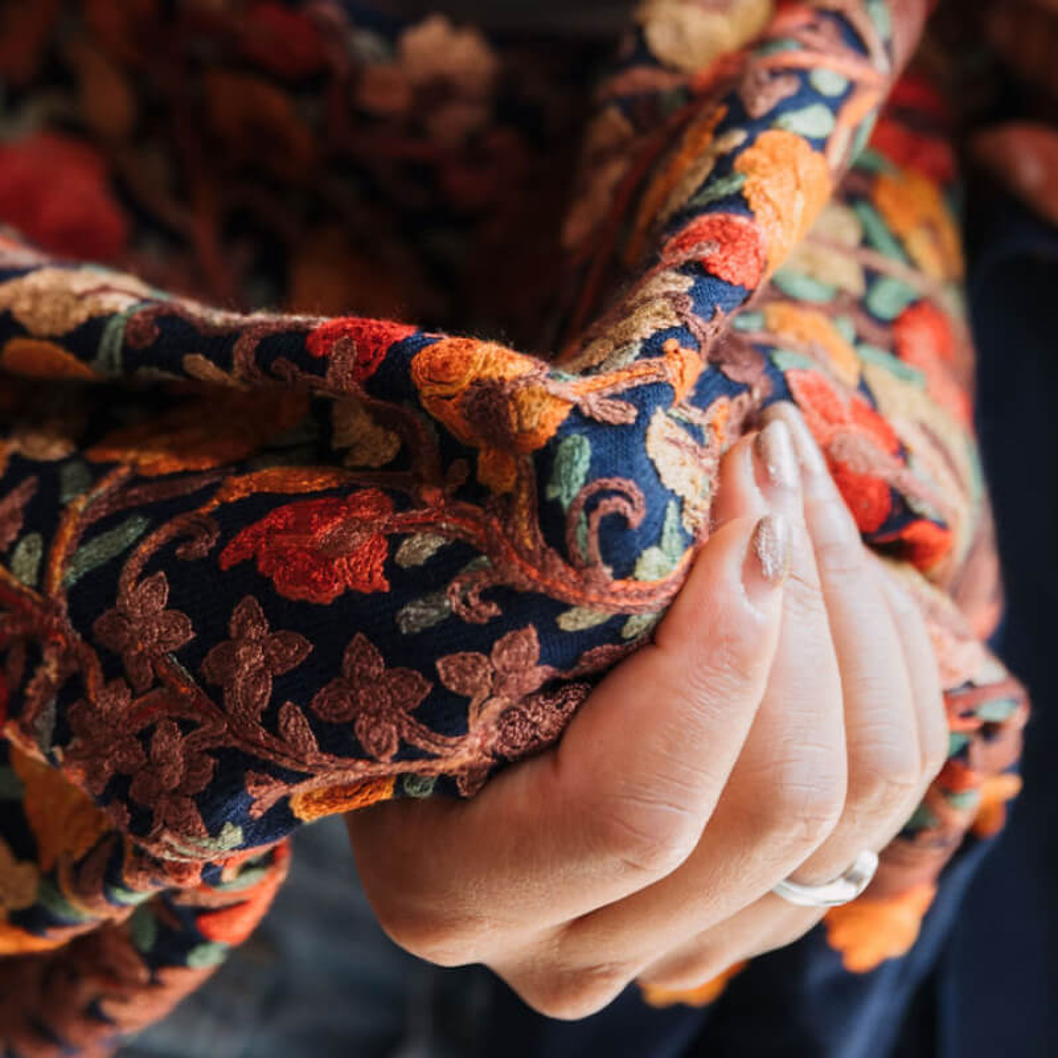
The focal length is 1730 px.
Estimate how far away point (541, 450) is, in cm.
27.3
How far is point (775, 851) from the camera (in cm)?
29.6
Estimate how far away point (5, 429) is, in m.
0.356
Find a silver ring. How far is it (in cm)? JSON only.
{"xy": [833, 888], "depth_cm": 31.9}
